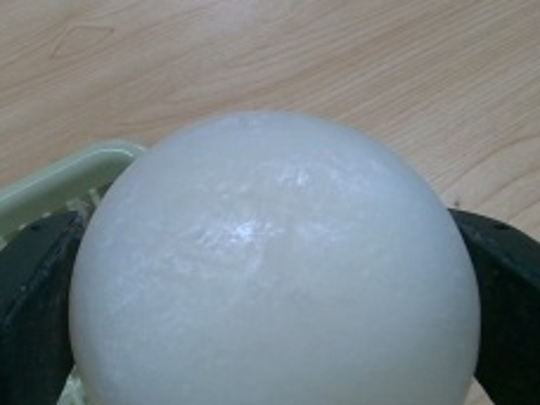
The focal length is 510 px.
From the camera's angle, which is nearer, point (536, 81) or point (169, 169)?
point (169, 169)

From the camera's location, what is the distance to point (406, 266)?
0.075 m

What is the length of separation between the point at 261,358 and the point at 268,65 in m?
0.185

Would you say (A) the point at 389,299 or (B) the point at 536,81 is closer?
(A) the point at 389,299

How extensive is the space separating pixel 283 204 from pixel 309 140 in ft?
0.043

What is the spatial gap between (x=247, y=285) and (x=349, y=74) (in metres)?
0.182

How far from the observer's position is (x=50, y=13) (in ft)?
0.773

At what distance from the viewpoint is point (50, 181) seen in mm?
161

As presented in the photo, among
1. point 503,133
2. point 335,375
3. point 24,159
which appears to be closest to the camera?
point 335,375

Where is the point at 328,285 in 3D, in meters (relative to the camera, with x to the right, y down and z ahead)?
(0.008, 0.011, 0.070)

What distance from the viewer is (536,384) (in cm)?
7.7

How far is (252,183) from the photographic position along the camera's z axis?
0.244 feet

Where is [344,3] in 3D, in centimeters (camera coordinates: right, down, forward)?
(3.5, -9.6, 25.4)

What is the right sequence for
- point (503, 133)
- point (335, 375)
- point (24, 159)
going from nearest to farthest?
1. point (335, 375)
2. point (24, 159)
3. point (503, 133)

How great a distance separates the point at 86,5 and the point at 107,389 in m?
0.220

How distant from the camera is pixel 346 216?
2.93 inches

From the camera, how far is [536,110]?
0.233m

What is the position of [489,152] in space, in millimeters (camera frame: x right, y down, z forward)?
(88, -20, 221)

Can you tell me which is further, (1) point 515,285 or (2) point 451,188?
(2) point 451,188

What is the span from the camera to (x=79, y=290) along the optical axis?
0.074m

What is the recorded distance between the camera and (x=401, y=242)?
0.076m

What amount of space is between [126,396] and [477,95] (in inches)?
8.31

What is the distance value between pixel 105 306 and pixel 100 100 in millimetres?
163
